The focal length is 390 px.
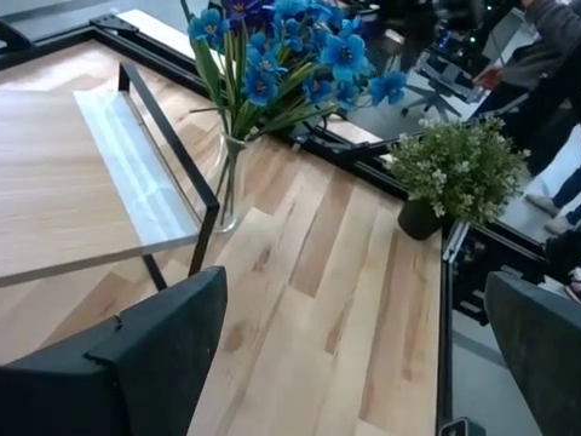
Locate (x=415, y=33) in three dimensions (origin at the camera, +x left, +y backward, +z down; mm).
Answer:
(-152, -461, -223)

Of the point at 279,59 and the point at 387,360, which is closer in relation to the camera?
the point at 279,59

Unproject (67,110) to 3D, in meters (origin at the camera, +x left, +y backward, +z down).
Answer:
(0.198, -0.368, -0.096)

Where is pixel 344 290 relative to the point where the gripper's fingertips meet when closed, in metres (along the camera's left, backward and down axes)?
(-0.055, -0.426, 0.079)

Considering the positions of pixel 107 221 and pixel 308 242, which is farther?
pixel 308 242

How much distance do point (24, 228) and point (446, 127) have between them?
51.1 cm

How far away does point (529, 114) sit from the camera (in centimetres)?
55.7

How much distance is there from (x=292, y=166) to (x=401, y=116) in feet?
8.038

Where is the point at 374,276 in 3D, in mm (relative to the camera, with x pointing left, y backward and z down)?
(-125, -570, 87)

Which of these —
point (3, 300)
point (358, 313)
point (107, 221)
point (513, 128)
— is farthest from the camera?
point (513, 128)

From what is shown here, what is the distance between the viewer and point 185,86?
74.1 cm

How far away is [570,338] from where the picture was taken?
70 millimetres

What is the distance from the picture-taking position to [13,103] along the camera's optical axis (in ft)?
1.154

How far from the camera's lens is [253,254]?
52.3 centimetres

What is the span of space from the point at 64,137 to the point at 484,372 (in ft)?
6.031

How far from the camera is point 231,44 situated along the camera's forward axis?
367 mm

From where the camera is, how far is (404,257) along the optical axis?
2.053ft

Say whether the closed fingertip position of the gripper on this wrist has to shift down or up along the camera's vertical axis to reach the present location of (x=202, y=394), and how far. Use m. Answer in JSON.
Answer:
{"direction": "down", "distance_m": 0.149}

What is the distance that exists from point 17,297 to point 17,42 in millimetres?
422

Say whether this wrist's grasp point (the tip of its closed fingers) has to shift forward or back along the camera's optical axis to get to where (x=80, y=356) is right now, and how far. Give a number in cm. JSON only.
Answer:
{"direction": "back", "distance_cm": 4.5}

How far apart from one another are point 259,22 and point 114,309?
1.022ft

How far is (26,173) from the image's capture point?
1.005 feet

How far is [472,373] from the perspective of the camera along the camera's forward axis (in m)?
1.630

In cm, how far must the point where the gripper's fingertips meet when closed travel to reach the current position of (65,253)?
23.6

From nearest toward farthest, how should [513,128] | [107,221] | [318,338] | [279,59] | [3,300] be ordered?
[107,221] → [279,59] → [3,300] → [318,338] → [513,128]

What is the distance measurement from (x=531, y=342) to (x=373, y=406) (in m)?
0.395

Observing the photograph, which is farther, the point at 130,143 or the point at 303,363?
the point at 303,363
